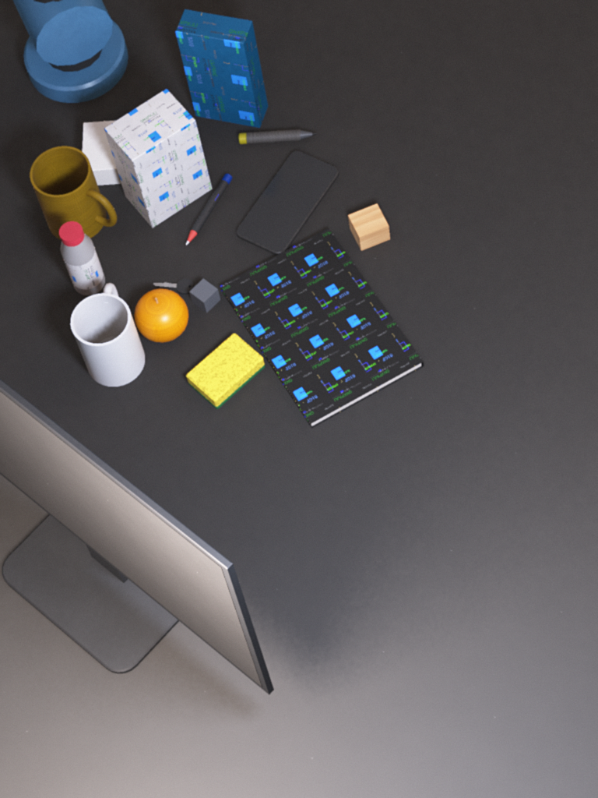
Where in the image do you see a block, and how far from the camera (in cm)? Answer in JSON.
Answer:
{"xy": [205, 295], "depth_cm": 245.6}

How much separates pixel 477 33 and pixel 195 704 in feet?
3.377

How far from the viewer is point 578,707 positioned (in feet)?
7.134

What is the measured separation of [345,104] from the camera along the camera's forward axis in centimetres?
261.1

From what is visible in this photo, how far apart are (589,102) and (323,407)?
580 mm

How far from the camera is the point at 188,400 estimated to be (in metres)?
2.415

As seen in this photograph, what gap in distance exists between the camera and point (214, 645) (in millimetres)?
2125

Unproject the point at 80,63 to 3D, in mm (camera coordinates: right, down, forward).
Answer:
(-302, -463, 2630)

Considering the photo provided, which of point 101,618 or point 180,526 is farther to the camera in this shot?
point 101,618

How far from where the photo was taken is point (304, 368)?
2.407 meters

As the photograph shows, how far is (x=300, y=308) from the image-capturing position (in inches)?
96.40

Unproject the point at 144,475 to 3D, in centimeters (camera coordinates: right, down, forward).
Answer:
(-19.2, 9.5, 237.1)

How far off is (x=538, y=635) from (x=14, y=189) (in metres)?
0.950

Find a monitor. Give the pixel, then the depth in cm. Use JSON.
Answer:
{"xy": [114, 555], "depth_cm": 215.0}

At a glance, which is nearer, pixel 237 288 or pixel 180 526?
pixel 180 526

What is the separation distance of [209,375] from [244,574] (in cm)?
26.9

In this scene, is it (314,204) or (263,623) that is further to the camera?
(314,204)

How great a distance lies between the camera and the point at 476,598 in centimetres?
225.0

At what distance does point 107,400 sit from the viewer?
2.427 metres
